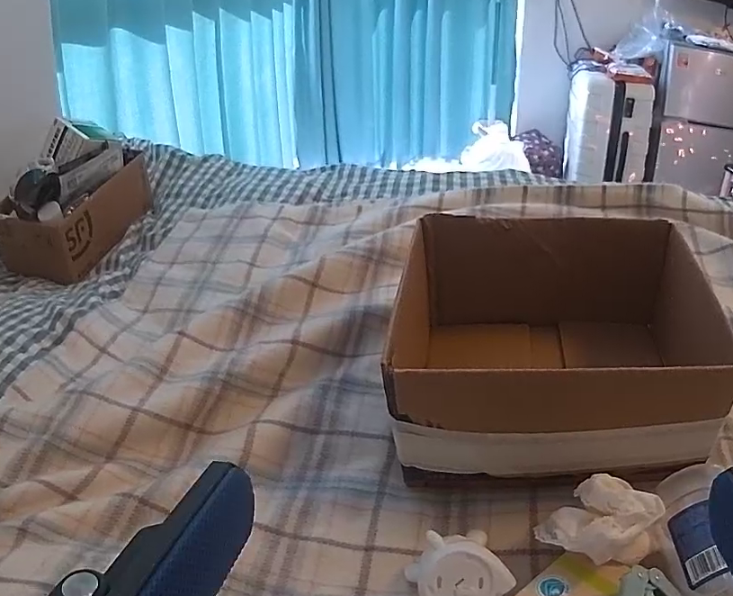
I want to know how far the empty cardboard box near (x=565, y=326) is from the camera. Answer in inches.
18.6in

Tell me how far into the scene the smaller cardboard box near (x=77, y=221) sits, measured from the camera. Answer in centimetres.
63.2cm

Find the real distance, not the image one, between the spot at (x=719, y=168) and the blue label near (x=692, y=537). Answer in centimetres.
204.8cm

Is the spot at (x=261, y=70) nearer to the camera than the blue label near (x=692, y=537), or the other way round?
the blue label near (x=692, y=537)

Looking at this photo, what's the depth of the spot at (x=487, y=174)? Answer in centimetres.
74.8cm

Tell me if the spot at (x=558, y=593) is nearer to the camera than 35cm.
yes

